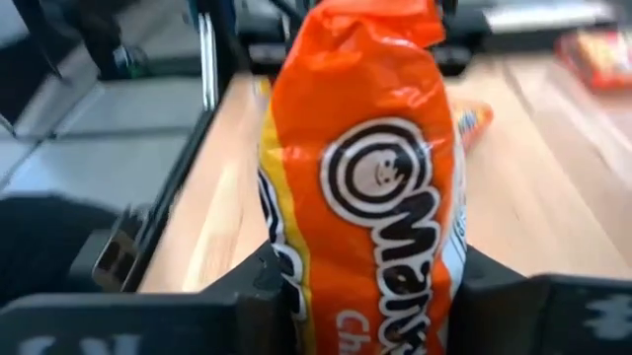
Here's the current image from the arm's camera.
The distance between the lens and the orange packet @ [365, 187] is 0.058 metres.
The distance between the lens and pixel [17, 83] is 2.164 metres.
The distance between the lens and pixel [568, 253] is 0.299 metres.
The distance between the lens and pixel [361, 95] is 0.055 metres.
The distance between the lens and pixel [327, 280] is 0.063 metres.
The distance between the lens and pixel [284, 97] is 0.058 metres.
